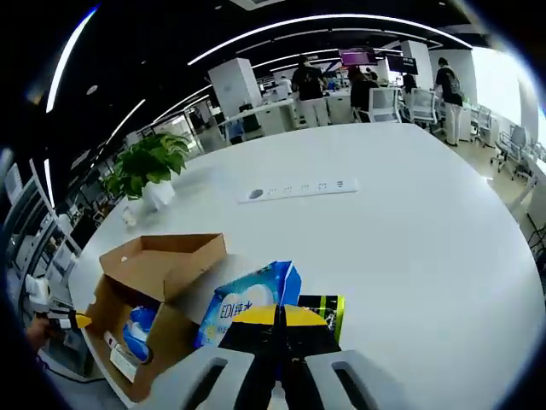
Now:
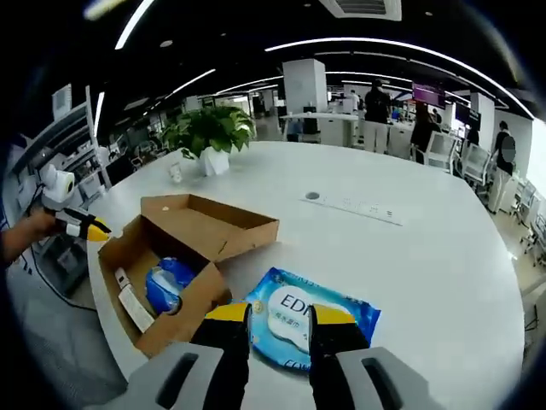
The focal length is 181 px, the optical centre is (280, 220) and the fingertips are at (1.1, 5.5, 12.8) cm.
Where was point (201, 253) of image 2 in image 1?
[153, 296]
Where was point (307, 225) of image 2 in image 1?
[255, 227]
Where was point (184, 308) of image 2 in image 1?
[155, 354]
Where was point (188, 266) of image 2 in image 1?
[153, 310]
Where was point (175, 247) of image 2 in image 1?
[137, 295]
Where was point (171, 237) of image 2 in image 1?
[129, 288]
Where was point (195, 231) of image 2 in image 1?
[151, 272]
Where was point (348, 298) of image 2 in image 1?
[312, 297]
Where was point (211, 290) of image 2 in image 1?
[174, 328]
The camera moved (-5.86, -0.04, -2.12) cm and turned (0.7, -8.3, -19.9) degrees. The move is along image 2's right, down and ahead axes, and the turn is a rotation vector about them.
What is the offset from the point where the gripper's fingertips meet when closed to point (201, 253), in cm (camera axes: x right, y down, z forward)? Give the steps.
In image 1: (153, 296)
Lens distortion: too large to triangulate
Depth ≈ 22.2 cm
Right of the camera ≈ -10.5 cm
Down from the camera ≈ 4.4 cm
Offset = (right, down, depth) - fingertips = (-10.5, 4.4, 22.2) - (1.1, 5.5, 12.8) = (-11.6, -1.1, 9.4) cm
Between the fingers? no
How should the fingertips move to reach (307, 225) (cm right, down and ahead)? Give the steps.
In image 1: (255, 227)
Lens distortion: small
With the camera's turn undone = (255, 227) rotated by (-0.7, 8.3, 19.9) degrees = (280, 225)
Disparity in x = 280 - 307 = -27 px
Pixels from centre = 280 - 280 = 0 px
Depth = (focal length * move right - pixels from centre * move ahead) / disparity = (181 * (-5.86) - 0 * (-2.12)) / (-27) = (-1060.66 - 0) / (-27) = -1060.66 / (-27) = 39.3 cm
Right of the camera = (x - centre x) * depth / focal length = (307 - 280) * 39.3 / 181 = 5.9 cm
Down from the camera = (y - centre y) * depth / focal length = (225 - 220) * 39.3 / 181 = 1.1 cm
Offset = (right, down, depth) - fingertips = (5.9, 1.1, 39.3) - (1.1, 5.5, 12.8) = (4.8, -4.4, 26.5) cm
Between the fingers? no
